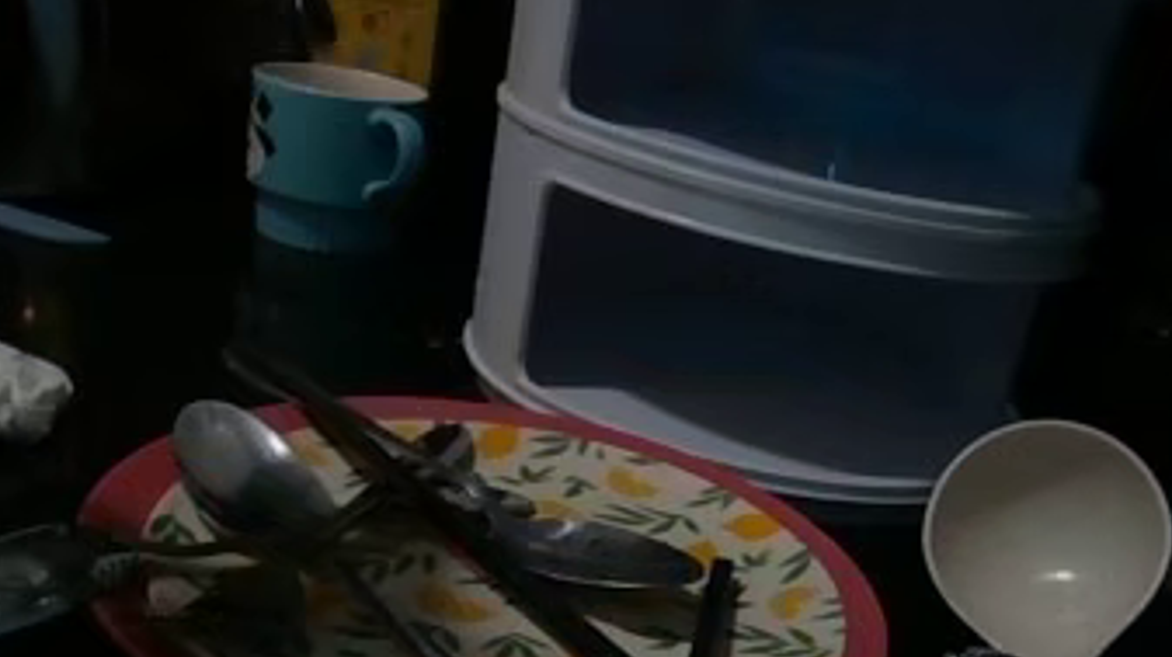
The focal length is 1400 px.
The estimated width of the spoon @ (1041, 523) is 72 mm.
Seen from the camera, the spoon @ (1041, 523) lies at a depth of 422 mm.
